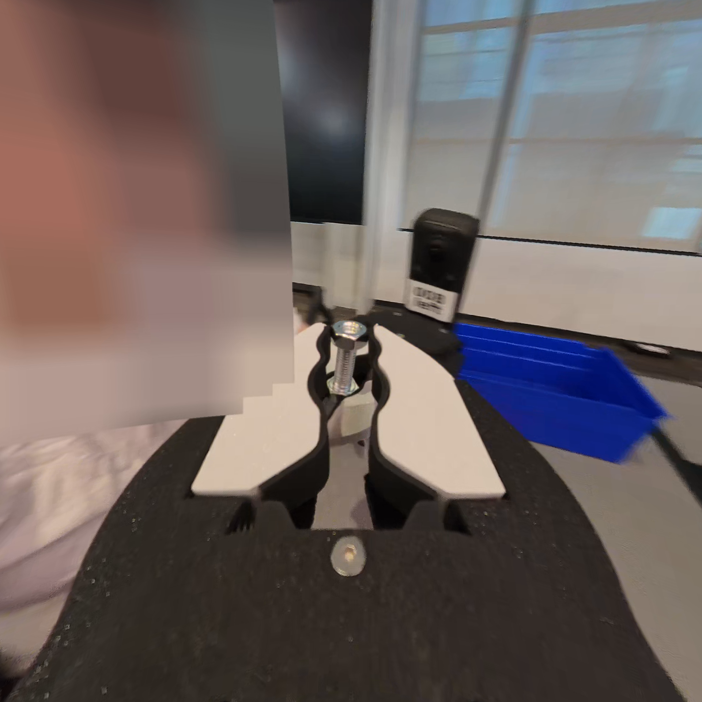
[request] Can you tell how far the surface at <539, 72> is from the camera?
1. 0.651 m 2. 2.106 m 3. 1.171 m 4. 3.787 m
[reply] 2
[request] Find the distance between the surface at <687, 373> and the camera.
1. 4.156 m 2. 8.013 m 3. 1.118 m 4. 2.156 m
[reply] 4
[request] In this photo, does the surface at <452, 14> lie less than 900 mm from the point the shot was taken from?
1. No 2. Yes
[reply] 1
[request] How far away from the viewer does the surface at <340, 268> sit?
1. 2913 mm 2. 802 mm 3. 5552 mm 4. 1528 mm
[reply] 1
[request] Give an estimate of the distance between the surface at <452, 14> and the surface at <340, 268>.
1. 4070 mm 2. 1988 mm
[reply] 2
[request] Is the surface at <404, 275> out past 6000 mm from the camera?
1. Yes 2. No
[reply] 2
